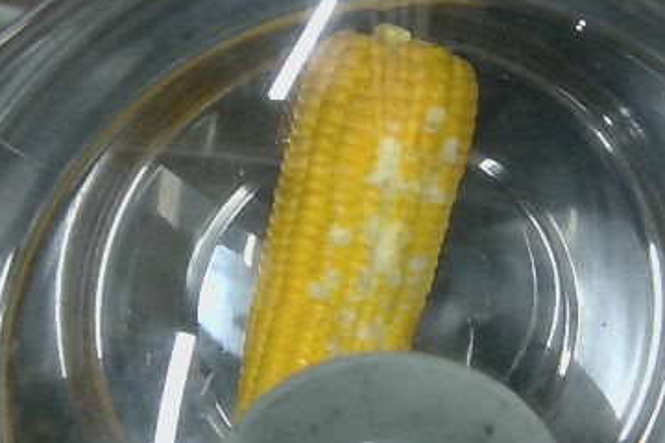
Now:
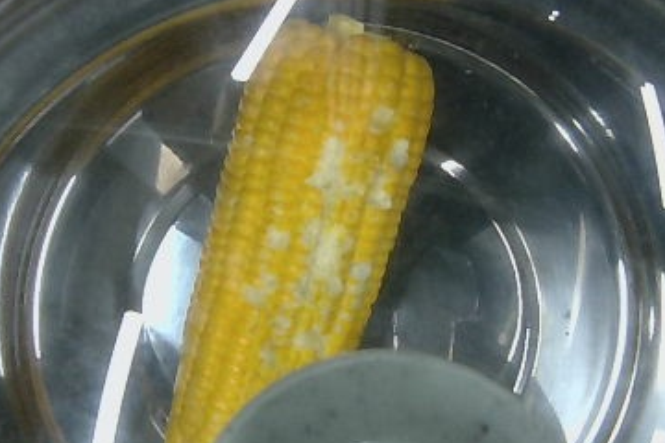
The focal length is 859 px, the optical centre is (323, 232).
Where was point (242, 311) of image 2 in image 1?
[308, 306]
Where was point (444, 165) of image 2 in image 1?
[483, 163]
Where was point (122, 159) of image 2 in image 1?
[183, 165]
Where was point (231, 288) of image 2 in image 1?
[296, 286]
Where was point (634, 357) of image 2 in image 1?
out of view
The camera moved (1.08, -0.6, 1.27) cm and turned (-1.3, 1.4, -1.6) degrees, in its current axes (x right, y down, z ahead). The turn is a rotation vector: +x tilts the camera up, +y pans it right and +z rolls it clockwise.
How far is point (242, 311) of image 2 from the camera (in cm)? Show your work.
Same point in image 1: (308, 306)
Lens distortion: small
Corrected for the turn = (308, 306) rotated by (1.3, -1.4, 1.6) degrees = (285, 286)
Disparity in x = 285 − 242 = 43 px
Pixels from centre = 285 − 323 = -38 px
Depth = (focal length × move right − pixels from centre × move ahead) ÷ disparity = (859 × 1.08 − (-38) × 1.27) ÷ 43 = (927.72 − (-48.26)) ÷ 43 = 975.98 ÷ 43 = 22.7 cm
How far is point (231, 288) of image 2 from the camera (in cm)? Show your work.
Same point in image 1: (296, 286)
Lens distortion: small
Corrected for the turn = (296, 286) rotated by (1.3, -1.4, 1.6) degrees = (274, 265)
Disparity in x = 274 − 231 = 43 px
Pixels from centre = 274 − 323 = -49 px
Depth = (focal length × move right − pixels from centre × move ahead) ÷ disparity = (859 × 1.08 − (-49) × 1.27) ÷ 43 = (927.72 − (-62.23)) ÷ 43 = 989.95 ÷ 43 = 23.0 cm
